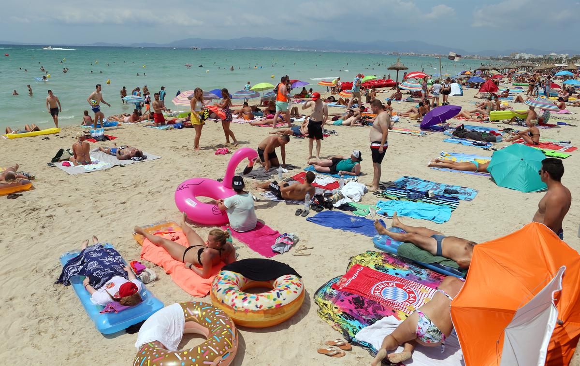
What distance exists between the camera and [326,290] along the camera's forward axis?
13.6ft

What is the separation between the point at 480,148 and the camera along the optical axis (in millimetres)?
10586

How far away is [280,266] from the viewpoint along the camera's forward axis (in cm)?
419

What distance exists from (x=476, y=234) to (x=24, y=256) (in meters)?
6.66

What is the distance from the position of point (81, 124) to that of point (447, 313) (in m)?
15.0

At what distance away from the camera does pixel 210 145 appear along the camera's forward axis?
35.9ft

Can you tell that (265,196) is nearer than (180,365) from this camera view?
No

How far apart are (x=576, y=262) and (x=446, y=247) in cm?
164

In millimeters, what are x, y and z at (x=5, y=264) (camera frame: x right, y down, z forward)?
(-3848, 1102, 4738)

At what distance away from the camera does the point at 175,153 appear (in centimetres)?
1000

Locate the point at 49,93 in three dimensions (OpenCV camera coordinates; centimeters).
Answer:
(-885, -328, 1289)

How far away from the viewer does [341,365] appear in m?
3.22

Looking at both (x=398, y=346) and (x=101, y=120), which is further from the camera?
(x=101, y=120)

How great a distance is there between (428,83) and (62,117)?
27529 mm

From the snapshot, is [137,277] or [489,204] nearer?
[137,277]

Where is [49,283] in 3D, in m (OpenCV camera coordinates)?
(-3.00, 1.25, 4.36)

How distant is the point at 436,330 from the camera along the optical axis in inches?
123

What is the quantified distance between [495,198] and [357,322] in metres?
4.74

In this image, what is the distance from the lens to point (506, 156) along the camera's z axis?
760 centimetres

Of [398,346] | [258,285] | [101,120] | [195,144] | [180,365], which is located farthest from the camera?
[101,120]

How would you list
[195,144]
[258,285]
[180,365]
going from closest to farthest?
[180,365] → [258,285] → [195,144]

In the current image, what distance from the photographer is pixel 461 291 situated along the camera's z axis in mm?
3037

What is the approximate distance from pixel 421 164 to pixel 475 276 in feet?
20.8
